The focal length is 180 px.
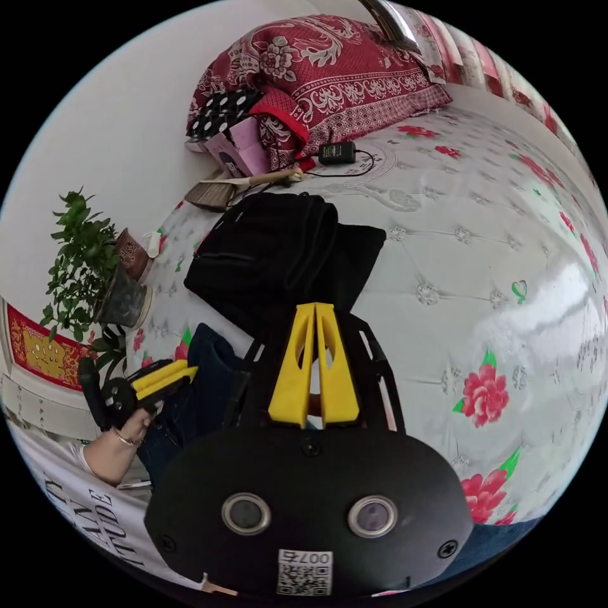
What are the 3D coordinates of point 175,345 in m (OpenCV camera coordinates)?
(-0.385, 0.102, 0.430)

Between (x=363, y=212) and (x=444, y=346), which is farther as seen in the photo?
(x=363, y=212)

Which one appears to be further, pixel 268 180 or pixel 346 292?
pixel 268 180

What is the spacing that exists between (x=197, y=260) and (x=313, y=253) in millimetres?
313

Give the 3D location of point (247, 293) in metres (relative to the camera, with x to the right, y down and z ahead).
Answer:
(-0.112, -0.032, 0.324)

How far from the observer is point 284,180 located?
482 millimetres

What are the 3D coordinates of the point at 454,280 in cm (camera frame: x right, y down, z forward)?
(26.2, -5.3, 24.5)

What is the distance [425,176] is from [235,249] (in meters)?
0.532

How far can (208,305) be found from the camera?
423 millimetres

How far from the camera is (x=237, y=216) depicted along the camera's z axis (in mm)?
375

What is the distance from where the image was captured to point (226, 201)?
20.95 inches

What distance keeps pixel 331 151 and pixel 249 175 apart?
320mm

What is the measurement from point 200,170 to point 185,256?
681 millimetres

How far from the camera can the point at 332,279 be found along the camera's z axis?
28.4 centimetres

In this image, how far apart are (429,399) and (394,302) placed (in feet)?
0.545

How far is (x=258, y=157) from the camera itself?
48.4cm

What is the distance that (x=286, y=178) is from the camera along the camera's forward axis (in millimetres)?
472

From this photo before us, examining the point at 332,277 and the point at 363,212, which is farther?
the point at 363,212

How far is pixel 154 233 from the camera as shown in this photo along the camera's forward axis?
0.778 metres

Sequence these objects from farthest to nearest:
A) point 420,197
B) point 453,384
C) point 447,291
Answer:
1. point 420,197
2. point 447,291
3. point 453,384

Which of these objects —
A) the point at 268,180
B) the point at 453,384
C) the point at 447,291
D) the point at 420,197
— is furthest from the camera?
the point at 268,180

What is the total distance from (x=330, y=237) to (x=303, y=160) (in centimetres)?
43.8

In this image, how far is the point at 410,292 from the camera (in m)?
0.270
